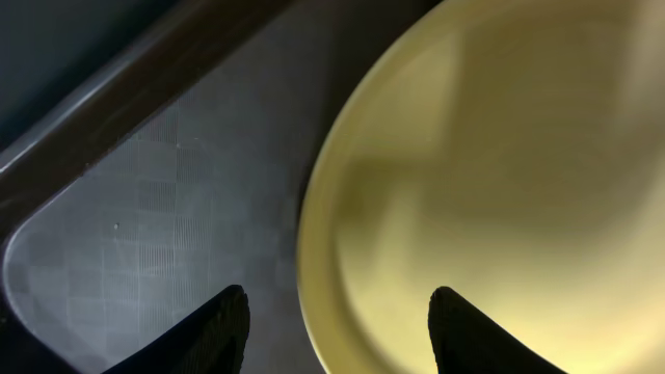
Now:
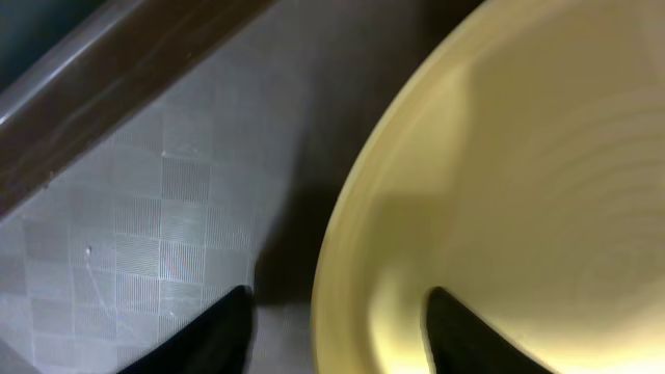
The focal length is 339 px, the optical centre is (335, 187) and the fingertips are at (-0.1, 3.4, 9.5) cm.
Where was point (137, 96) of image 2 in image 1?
[158, 102]
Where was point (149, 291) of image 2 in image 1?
[165, 258]
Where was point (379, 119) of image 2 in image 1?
[347, 100]
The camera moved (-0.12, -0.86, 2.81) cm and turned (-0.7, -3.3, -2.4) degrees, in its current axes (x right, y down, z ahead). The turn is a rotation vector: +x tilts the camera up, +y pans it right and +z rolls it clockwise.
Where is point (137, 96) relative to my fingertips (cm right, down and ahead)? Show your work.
Match in image 1: (158, 102)
Lens distortion: small
With the camera's turn undone = (158, 102) rotated by (0.7, 3.3, 2.4) degrees = (185, 93)
Disparity in x = 185 - 137 = 48 px
Pixels from centre = 185 - 335 = -150 px
Depth = (focal length × move right - pixels from centre × move ahead) / disparity = (339 × (-0.12) - (-150) × 2.81) / 48 = (-40.68 - (-421.5)) / 48 = 380.82 / 48 = 7.9 cm
Right of the camera = (x - centre x) × depth / focal length = (137 - 335) × 7.9 / 339 = -4.6 cm
Down from the camera = (y - centre y) × depth / focal length = (96 - 187) × 7.9 / 339 = -2.1 cm
Offset = (right, down, depth) - fingertips = (-4.6, -2.1, 7.9) - (-0.1, 3.4, 9.5) = (-4.5, -5.5, -1.6) cm
Between the fingers? no
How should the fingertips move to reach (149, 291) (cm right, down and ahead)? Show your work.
Match in image 1: (165, 258)
Lens distortion: small
With the camera's turn undone = (165, 258) rotated by (0.7, 3.3, 2.4) degrees = (187, 245)
Disparity in y = 245 - 291 = -46 px
Pixels from centre = 245 - 187 = 58 px
Depth = (focal length × move down - pixels from centre × move ahead) / disparity = (339 × (-0.86) - 58 × 2.81) / (-46) = (-291.54 - 162.98) / (-46) = -454.52 / (-46) = 9.9 cm
Right of the camera = (x - centre x) × depth / focal length = (149 - 335) × 9.9 / 339 = -5.4 cm
Down from the camera = (y - centre y) × depth / focal length = (291 - 187) × 9.9 / 339 = 3.0 cm
Offset = (right, down, depth) - fingertips = (-5.4, 3.0, 9.9) - (-0.1, 3.4, 9.5) = (-5.3, -0.4, 0.4) cm
Between the fingers? no
